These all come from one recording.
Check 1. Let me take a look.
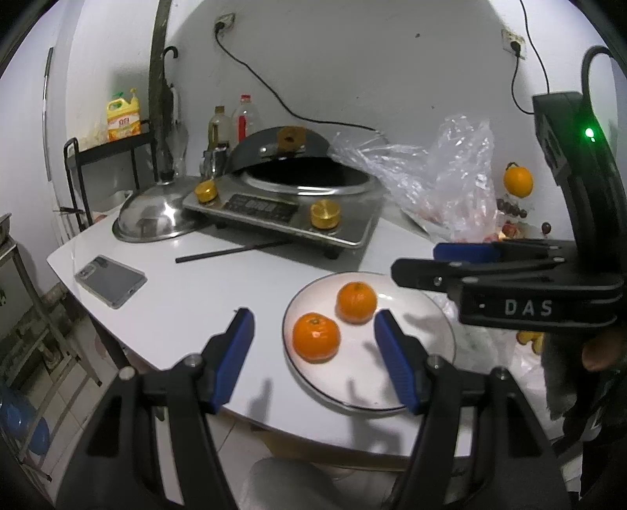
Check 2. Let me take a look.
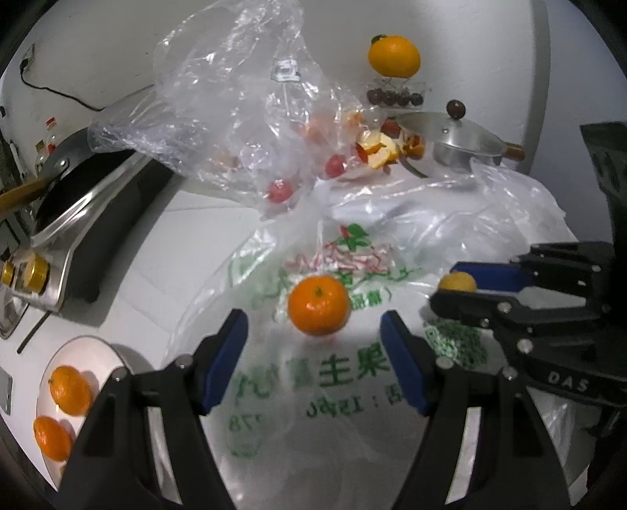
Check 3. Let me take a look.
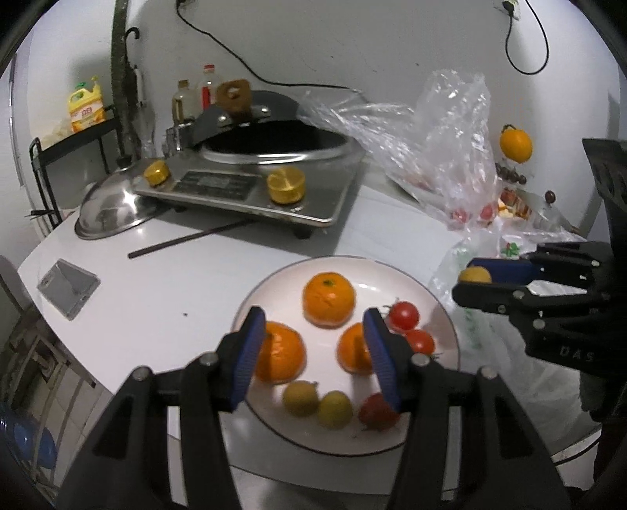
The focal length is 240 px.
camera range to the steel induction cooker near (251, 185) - 10.6 in
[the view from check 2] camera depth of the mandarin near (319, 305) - 5.6 in
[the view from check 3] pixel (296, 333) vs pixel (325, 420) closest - Pixel (325, 420)
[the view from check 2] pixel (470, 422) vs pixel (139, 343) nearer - Pixel (470, 422)
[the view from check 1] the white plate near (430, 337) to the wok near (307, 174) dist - 13.5 in
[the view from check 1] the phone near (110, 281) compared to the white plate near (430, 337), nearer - The white plate
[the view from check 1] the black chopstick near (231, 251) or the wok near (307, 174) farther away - The wok
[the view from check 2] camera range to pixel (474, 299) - 4.1 in
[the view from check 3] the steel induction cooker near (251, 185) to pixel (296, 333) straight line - 7.2 in
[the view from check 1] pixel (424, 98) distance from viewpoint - 21.3 in
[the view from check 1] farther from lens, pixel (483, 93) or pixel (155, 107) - Pixel (155, 107)
